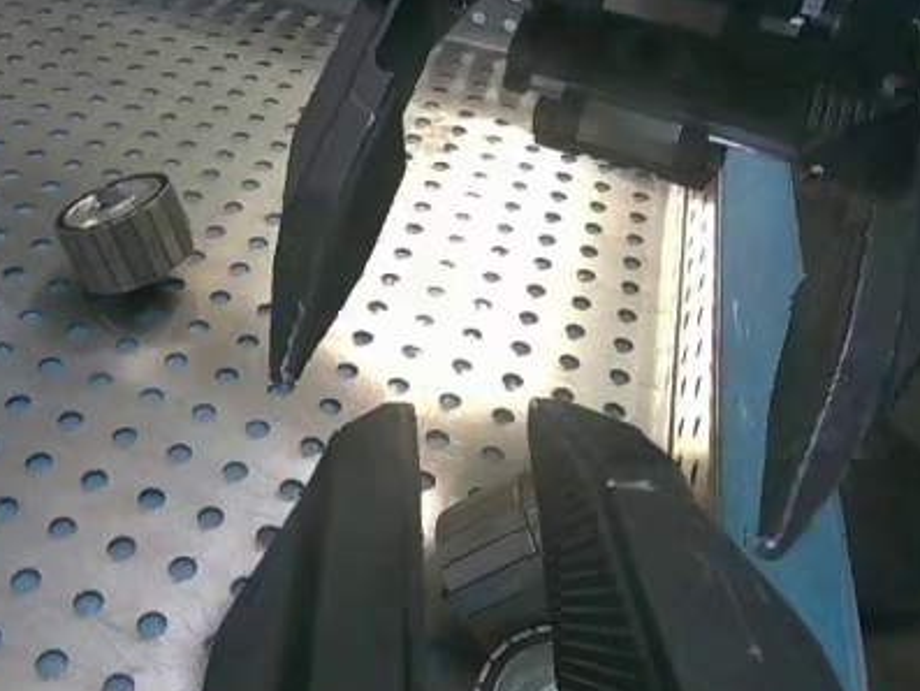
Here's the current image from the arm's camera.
Query: Which horizontal direction must the ridged silver cylinder itself travel to be centred in the picture?
Result: right
Query: Is the ridged silver cylinder narrow enough to fit between the fingers when they open to 70 mm? Yes or no?
Result: yes
